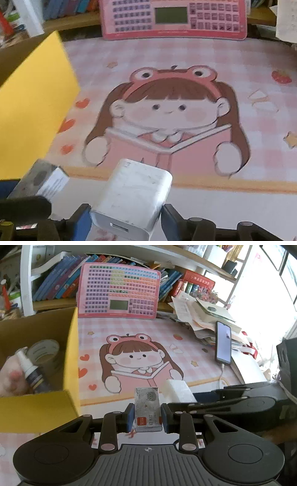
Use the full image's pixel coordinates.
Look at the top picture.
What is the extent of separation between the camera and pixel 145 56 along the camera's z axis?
435 mm

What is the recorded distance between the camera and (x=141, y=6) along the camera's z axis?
1.526 ft

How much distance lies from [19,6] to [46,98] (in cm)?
40.1

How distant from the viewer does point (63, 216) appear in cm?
22.7

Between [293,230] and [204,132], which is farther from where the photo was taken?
[204,132]

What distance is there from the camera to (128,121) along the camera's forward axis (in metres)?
0.317

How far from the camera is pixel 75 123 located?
0.330 metres

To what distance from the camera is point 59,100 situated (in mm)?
327

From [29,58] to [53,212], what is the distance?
19.1 cm

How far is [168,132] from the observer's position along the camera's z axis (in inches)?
11.56

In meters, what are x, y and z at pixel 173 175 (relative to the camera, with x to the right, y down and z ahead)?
(0.029, 0.060, 0.248)

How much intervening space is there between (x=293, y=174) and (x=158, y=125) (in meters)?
0.183

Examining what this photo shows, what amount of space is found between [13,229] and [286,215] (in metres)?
0.238

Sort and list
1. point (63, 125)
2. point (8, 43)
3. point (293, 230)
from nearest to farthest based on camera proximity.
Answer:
point (293, 230), point (63, 125), point (8, 43)

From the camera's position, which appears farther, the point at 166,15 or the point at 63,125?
the point at 166,15

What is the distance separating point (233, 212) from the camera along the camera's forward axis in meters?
0.208

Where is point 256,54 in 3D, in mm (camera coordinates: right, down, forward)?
(211, -133, 403)

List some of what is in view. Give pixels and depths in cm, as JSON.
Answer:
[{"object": "white USB charger block", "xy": [136, 201], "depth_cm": 13.2}]
